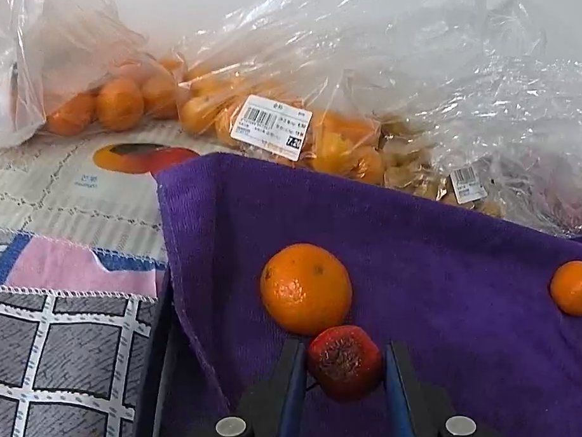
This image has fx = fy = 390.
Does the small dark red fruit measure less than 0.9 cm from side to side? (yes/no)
no
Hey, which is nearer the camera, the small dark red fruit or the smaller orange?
the small dark red fruit
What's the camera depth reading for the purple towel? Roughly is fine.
about 25 cm
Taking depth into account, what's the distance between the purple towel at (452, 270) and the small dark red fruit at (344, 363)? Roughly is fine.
about 16 cm
